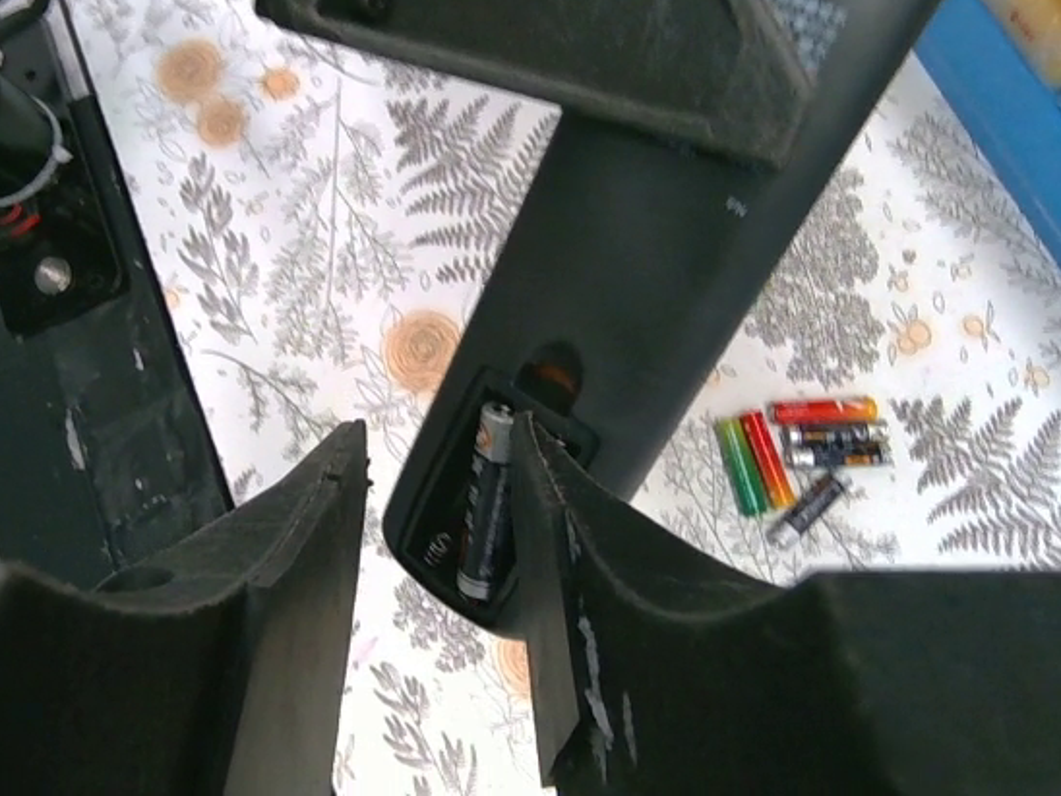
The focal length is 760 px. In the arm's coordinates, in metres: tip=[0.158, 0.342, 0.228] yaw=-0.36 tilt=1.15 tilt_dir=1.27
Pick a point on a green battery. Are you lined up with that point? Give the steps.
Green battery: at (736, 452)
Going straight down, the gripper lands at: (442, 441)
Error right in the picture ≈ 0.102 m
Error up in the picture ≈ 0.021 m
Picture right, in the arm's axes = (cos(yaw), sin(yaw)) = (cos(-0.36), sin(-0.36)) = (0.936, -0.352)
Picture up, in the arm's axes = (-sin(yaw), cos(yaw)) = (0.352, 0.936)
Move = error right × picture right + error up × picture up = 0.102 × (0.936, -0.352) + 0.021 × (0.352, 0.936) = (0.103, -0.016) m
New position = tip + move = (0.158, 0.342) + (0.103, -0.016) = (0.261, 0.326) m
Distance to move = √(0.103² + (-0.016)²) = 0.104 m
Lined up (within 0.02 m)? 0.104 ≥ 0.02, so no
